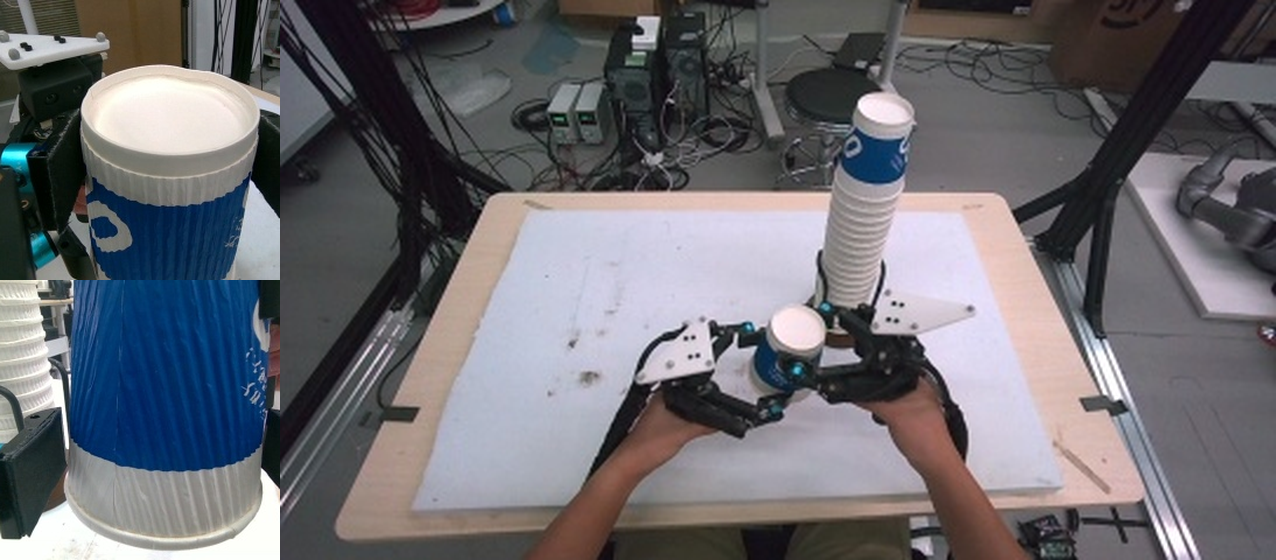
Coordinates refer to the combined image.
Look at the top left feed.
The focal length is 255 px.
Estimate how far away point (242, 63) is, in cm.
138.1
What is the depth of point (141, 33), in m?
1.846
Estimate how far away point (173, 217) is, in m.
0.076
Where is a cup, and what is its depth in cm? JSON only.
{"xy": [168, 175], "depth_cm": 6.9}
